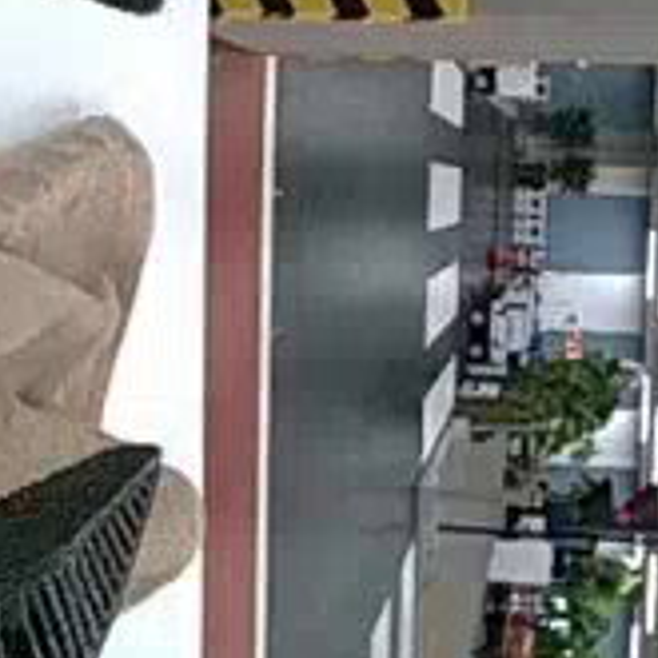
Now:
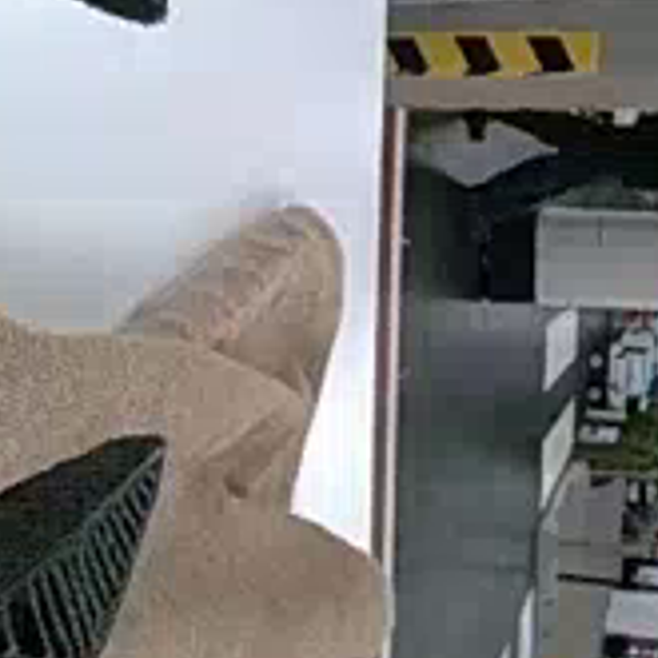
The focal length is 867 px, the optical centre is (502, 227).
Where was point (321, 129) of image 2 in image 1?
[133, 40]
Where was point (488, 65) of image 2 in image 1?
[356, 10]
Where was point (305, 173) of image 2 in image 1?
[119, 91]
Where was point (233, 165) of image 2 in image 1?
[23, 66]
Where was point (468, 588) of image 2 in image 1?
[348, 542]
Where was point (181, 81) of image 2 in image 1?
out of view
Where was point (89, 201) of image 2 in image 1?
out of view
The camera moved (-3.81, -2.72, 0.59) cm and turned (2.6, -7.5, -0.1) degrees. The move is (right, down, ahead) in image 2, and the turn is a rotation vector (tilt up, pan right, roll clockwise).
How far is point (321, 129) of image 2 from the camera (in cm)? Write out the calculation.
Same point in image 1: (133, 40)
Lens distortion: small
Without the rotation = (133, 40) rotated by (-2.6, 7.5, 0.1) degrees = (263, 88)
Shift in x = 263 − 321 = -58 px
Pixels from centre = 263 − 502 = -239 px
Depth = (focal length × move right − pixels from centre × move ahead) / shift = (867 × (-3.81) − (-239) × 0.59) / (-58) = (-3303.27 − (-141.01)) / (-58) = -3162.26 / (-58) = 54.5 cm
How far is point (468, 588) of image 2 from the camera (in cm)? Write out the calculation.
Same point in image 1: (348, 542)
Lens distortion: small
Without the rotation = (348, 542) rotated by (-2.6, 7.5, 0.1) degrees = (461, 582)
Shift in x = 461 − 468 = -7 px, too small to triangulate
Depth ≈ 441.2 cm
